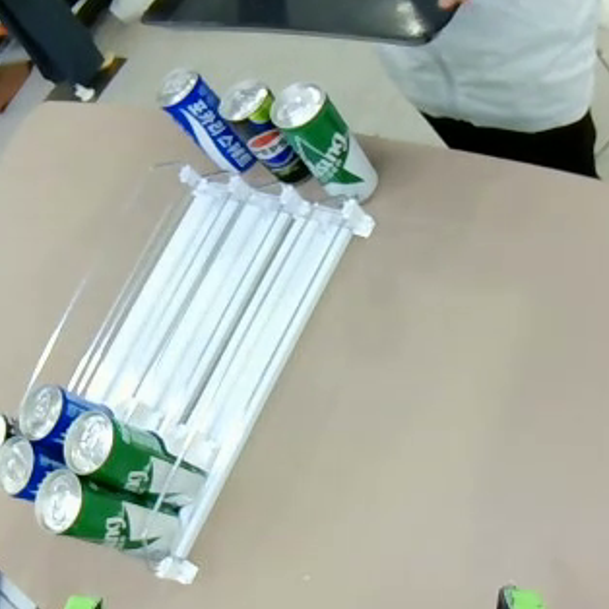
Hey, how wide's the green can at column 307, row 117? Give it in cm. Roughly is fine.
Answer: 5 cm
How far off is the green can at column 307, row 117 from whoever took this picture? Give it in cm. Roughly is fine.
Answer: 57 cm
